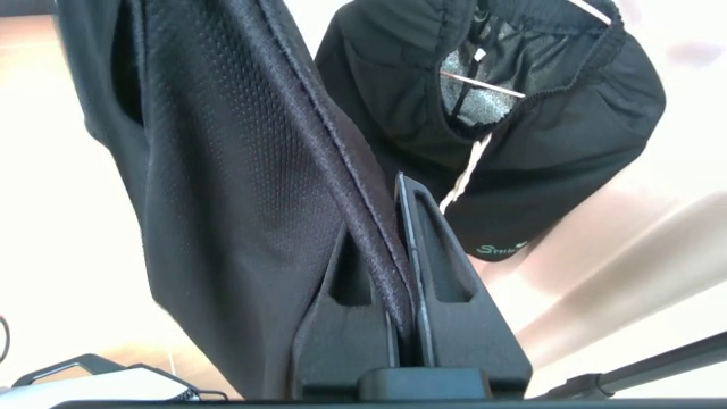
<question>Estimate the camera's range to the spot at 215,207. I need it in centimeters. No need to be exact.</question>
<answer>15 cm</answer>
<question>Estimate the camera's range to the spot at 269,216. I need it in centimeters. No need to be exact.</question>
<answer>14 cm</answer>
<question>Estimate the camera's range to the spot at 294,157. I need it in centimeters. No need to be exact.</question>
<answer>11 cm</answer>
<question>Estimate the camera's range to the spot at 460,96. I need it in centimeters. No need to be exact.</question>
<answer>50 cm</answer>
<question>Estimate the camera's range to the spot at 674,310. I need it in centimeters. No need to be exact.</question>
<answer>57 cm</answer>
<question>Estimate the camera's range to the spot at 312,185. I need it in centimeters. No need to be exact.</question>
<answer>12 cm</answer>
